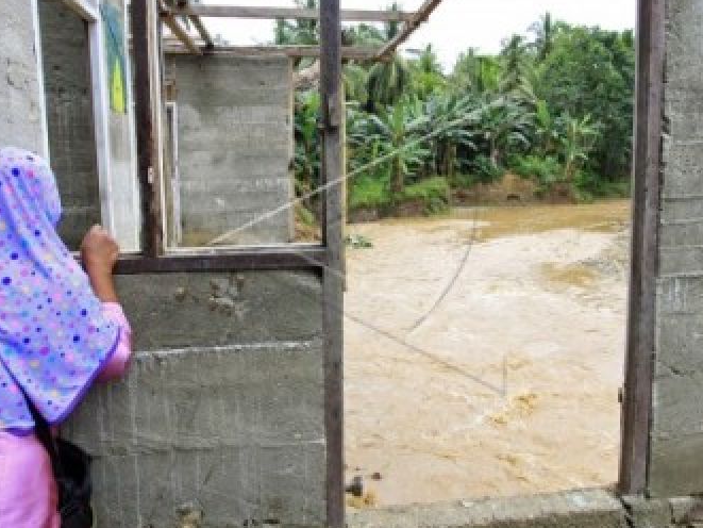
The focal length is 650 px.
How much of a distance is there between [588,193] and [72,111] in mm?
19797

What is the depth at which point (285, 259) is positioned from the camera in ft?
7.22

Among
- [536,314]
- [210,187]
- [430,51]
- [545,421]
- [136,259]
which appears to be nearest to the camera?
[136,259]

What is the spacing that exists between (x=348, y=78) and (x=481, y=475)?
19.4 meters

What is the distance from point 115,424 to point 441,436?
2.96 meters

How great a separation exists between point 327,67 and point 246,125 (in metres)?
7.54

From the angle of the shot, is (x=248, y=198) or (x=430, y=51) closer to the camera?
(x=248, y=198)

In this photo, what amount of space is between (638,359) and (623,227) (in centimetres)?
1301

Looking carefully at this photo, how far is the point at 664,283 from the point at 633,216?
28 cm

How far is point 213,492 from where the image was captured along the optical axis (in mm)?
2311

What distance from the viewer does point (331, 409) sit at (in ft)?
7.62

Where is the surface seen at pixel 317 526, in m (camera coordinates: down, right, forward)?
(0.95, -0.12, 2.39)

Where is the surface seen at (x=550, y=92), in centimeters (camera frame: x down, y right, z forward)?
(-589, 682, 2207)

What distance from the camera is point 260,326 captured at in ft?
7.35

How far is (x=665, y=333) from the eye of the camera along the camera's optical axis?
2.48 m

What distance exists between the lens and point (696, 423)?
2.56 m

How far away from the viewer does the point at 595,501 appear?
2.55 m

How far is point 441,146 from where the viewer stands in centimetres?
2041

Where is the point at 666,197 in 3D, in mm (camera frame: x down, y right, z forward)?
(-247, 1165, 2396)

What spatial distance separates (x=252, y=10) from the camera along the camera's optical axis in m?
6.17

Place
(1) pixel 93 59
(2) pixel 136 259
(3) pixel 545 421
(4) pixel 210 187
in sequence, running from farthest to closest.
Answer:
(4) pixel 210 187 → (3) pixel 545 421 → (1) pixel 93 59 → (2) pixel 136 259

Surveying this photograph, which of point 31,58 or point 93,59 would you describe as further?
point 93,59

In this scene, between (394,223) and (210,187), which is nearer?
(210,187)
